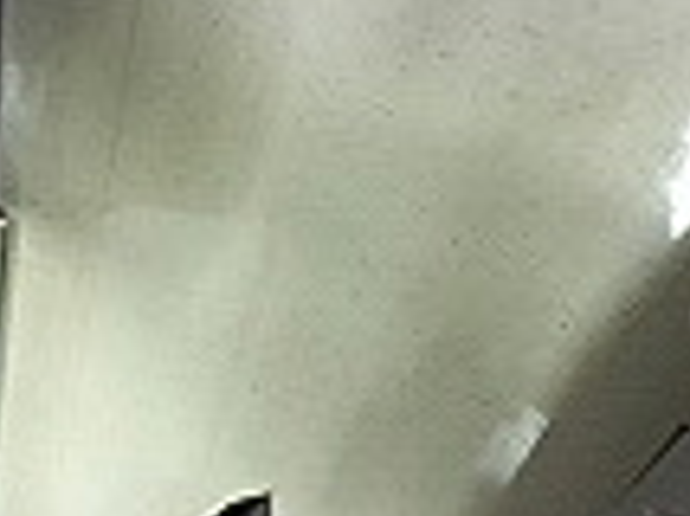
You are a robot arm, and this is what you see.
Am I right that the spot at pixel x=190, y=112 is closer to the camera than the spot at pixel x=544, y=448, or not?
no
Give me the depth of the spot at pixel x=525, y=125. Tell me briefly.
The depth of the spot at pixel x=525, y=125 is 58.6 cm.
What is the distance between the camera and the spot at pixel x=428, y=125? Use a full sentence.
The distance between the lens and the spot at pixel x=428, y=125 is 63.0 cm.
Now determine: the spot at pixel x=280, y=222 or the spot at pixel x=493, y=125, which is farther from the camera? Use a full sentence.
Looking at the spot at pixel x=280, y=222 and the spot at pixel x=493, y=125, the one further back is the spot at pixel x=280, y=222.
